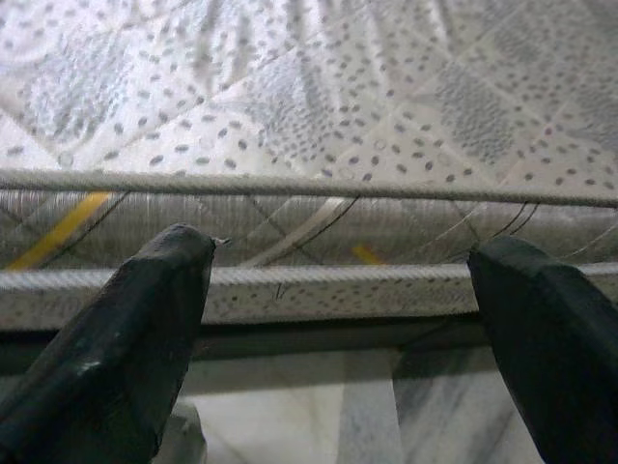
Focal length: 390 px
is the spot at pixel column 266, row 394 more distant from the lens than the spot at pixel column 141, row 433 -> yes
How far off is the spot at pixel column 343, row 380 from the spot at pixel column 141, row 433? I need it in cm. Reply in plain English. -> I get 61.5 centimeters.
How distant is the spot at pixel column 150, row 110 from the spot at pixel column 583, row 153? I need it in cm. Reply in plain English. -> approx 36.2 centimeters
Let me know the depth of the spot at pixel column 583, row 153. I need it in cm. Reply in plain English. -> The spot at pixel column 583, row 153 sits about 34.6 centimeters away.
